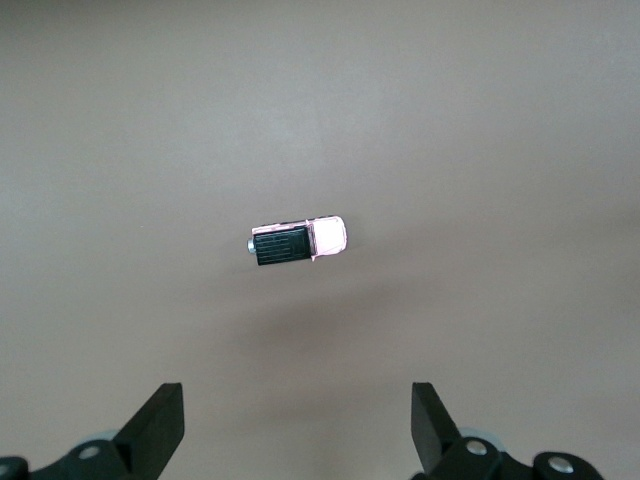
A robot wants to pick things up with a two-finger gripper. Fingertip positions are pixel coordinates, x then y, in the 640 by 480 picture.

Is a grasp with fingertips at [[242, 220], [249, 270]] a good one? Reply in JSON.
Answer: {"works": false, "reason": "slips"}

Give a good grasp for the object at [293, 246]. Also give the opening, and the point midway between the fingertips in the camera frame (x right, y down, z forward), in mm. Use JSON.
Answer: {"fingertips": [[296, 214], [303, 263]], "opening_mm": 68, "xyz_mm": [-31, -7, 533]}

